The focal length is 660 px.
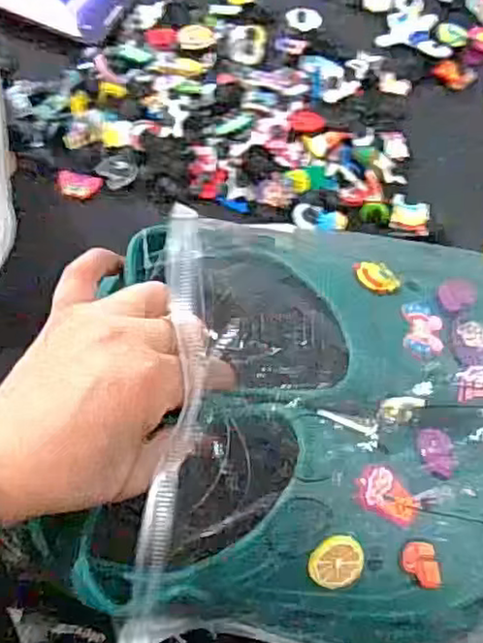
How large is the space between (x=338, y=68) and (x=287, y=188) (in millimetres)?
138

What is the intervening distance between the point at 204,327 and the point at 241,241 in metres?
0.055

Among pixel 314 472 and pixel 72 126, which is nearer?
pixel 314 472

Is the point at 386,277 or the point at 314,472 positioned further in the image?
the point at 386,277

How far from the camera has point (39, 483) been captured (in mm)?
267

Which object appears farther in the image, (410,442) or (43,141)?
(43,141)

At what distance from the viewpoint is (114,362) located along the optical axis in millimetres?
278

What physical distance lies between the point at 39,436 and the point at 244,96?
0.361m

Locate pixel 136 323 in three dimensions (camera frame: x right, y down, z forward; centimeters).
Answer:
(-4.7, 0.1, 29.9)

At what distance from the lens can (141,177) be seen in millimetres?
511

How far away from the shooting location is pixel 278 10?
0.599 metres

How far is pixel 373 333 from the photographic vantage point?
0.319 meters

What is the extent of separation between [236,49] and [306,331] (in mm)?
355

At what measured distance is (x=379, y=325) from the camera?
1.064 feet

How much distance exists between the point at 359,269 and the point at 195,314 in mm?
98

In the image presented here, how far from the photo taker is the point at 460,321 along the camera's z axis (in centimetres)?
34.4

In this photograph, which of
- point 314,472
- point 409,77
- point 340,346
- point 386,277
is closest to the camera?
point 314,472

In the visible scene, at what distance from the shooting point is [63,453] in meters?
0.270

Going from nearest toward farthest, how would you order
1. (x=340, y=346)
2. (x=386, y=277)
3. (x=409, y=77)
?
(x=340, y=346)
(x=386, y=277)
(x=409, y=77)

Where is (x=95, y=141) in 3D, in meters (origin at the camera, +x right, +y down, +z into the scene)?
(-0.112, -0.137, 0.521)

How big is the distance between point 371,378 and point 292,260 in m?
0.071

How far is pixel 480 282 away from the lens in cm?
36.3

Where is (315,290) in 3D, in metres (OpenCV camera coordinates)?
(0.036, -0.015, 0.321)
